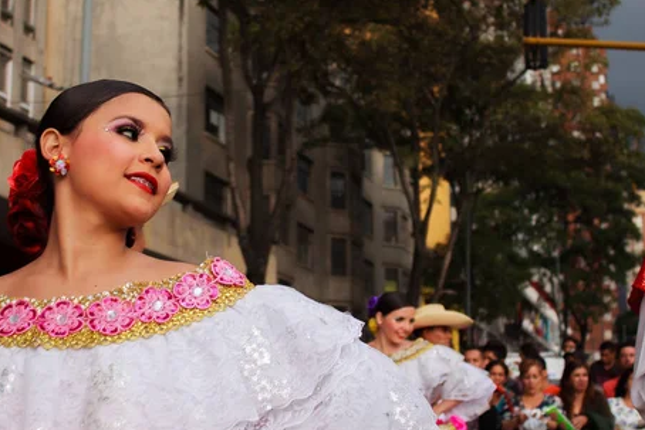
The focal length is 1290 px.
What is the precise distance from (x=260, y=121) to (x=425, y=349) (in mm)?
13893

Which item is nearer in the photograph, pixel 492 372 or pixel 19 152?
pixel 492 372

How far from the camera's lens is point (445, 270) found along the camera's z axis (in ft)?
111

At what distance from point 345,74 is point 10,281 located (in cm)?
2759

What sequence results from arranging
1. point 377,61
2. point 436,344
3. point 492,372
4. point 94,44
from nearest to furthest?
point 436,344, point 492,372, point 377,61, point 94,44

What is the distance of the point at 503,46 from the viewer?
29.1 metres

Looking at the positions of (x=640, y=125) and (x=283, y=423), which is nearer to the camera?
(x=283, y=423)

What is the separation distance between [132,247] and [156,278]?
0.57 metres

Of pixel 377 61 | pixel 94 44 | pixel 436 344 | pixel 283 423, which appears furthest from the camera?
pixel 94 44

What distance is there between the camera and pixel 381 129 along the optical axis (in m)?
31.7

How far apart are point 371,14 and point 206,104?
1280cm

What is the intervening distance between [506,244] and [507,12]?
72.5ft

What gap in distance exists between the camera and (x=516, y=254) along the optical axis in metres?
50.8

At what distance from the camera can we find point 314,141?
111 ft

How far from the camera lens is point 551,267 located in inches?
1949

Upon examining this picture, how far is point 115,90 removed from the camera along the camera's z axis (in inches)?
132

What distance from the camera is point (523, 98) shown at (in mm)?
32350

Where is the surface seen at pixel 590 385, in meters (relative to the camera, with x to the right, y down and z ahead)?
(2.57, 1.63, 12.40)

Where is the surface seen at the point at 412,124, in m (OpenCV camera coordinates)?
(2.16, -2.18, 30.99)

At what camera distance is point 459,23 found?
2786cm

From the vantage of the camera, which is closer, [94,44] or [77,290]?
[77,290]

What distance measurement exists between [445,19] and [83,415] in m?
24.9

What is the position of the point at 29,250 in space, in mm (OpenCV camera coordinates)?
(-816, 99, 3577)
